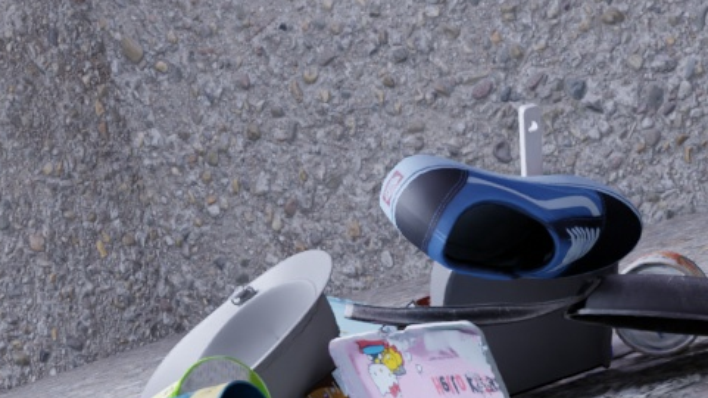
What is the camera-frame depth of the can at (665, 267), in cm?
115.3
